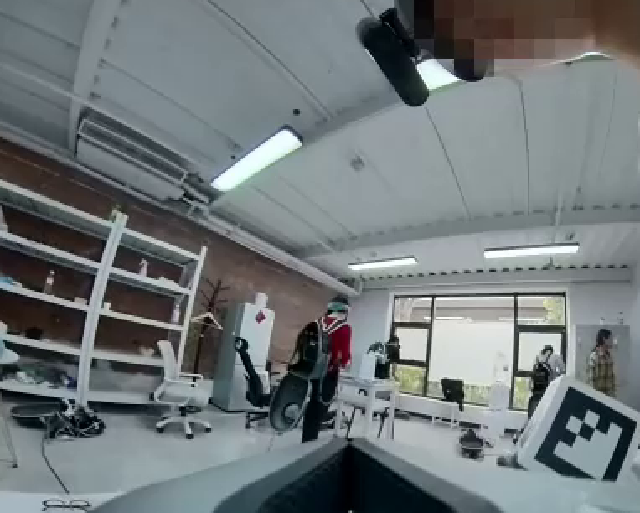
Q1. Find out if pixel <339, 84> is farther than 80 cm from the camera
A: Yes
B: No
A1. A

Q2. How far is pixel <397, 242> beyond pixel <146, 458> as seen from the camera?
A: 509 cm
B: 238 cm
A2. B

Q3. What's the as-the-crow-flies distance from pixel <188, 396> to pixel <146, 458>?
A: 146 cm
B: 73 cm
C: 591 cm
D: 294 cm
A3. B

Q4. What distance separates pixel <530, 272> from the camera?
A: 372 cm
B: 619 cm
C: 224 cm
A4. A

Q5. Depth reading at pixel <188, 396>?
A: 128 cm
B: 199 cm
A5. B

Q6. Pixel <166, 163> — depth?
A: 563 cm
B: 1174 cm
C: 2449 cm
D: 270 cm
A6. D

